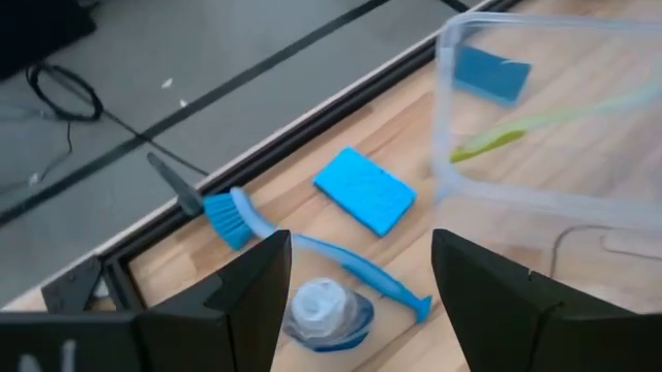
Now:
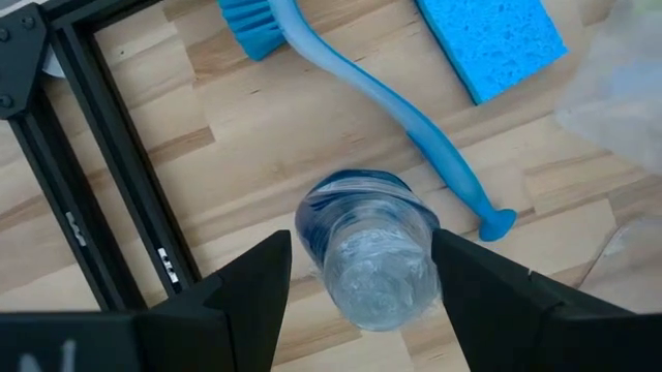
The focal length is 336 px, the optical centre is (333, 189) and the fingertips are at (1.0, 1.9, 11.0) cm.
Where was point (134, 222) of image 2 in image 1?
out of view
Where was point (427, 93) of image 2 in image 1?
[349, 239]
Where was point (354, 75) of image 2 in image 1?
[299, 240]
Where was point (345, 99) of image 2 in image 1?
[300, 257]
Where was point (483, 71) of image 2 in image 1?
[375, 217]
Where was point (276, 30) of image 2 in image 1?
[246, 227]
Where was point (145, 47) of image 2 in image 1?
[162, 262]
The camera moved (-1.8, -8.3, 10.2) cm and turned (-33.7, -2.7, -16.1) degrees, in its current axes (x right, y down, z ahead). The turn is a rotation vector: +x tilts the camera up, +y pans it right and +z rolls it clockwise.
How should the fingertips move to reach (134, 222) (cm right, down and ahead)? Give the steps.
Match in image 1: out of view, so can't triangulate
Estimated depth ≈ 24.3 cm
Right of the camera ≈ -14.5 cm
Down from the camera ≈ 2.5 cm
Offset = (right, down, depth) − fingertips = (-14.5, 2.5, 24.3) − (1.0, 1.9, 11.0) = (-15.5, 0.6, 13.3) cm
Is that point where the fingertips would close? no
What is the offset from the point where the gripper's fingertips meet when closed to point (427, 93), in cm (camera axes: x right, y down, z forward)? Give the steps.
Match in image 1: (349, 239)
Lens distortion: small
Corrected for the turn = (349, 239) rotated by (33.7, 2.7, 16.1) degrees = (382, 39)
Shift in y = 39 − 93 = -54 px
Pixels from centre = 39 − 189 = -150 px
Depth = (focal length × move down − pixels from centre × move ahead) ÷ shift = (336 × (-8.3) − (-150) × 10.2) ÷ (-54) = (-2788.8 − (-1530)) ÷ (-54) = -1258.8 ÷ (-54) = 23.3 cm
Right of the camera = (x − centre x) × depth ÷ focal length = (427 − 333) × 23.3 ÷ 336 = 6.5 cm
Down from the camera = (y − centre y) × depth ÷ focal length = (93 − 189) × 23.3 ÷ 336 = -6.7 cm
Offset = (right, down, depth) − fingertips = (6.5, -6.7, 23.3) − (1.0, 1.9, 11.0) = (5.5, -8.6, 12.3) cm
Is that point where the fingertips would close? no
